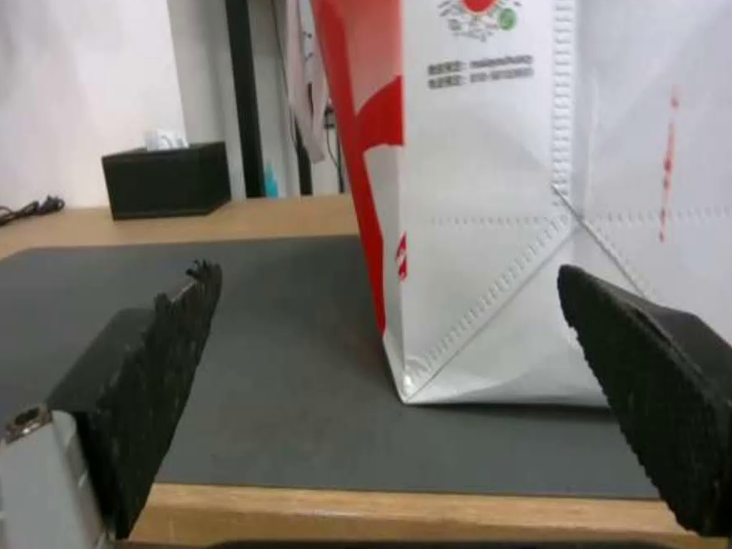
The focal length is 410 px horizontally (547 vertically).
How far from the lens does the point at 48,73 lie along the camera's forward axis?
2.801 ft

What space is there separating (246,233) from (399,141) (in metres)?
0.46

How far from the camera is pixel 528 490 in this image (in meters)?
0.25

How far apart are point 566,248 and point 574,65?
3.25 inches

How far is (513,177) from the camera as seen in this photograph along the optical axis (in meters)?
0.26

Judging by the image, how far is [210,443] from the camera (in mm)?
284

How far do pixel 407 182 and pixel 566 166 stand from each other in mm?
100

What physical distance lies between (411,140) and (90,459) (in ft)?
0.77

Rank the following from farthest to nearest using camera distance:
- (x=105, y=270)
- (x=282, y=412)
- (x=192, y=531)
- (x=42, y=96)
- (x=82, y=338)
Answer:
(x=42, y=96)
(x=105, y=270)
(x=82, y=338)
(x=282, y=412)
(x=192, y=531)

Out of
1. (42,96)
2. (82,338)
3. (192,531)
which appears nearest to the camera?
(192,531)

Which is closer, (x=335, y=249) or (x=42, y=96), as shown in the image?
(x=335, y=249)

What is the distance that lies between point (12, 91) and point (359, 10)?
993 millimetres

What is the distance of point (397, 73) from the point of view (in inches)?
10.47

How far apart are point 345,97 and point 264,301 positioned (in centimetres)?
22.4

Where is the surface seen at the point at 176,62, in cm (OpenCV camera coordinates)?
(-40.2, -33.8, 84.6)

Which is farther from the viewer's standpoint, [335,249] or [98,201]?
[98,201]

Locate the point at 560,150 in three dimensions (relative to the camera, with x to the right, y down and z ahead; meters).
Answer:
(0.119, -0.057, 0.248)

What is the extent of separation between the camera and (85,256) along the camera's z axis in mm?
625

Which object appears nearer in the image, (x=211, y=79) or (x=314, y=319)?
(x=314, y=319)

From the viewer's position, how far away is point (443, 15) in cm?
24.9

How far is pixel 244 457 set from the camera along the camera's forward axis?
10.79 inches

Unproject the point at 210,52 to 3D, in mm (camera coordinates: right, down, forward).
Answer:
(-382, -408, 979)

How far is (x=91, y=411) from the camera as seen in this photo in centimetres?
7.2
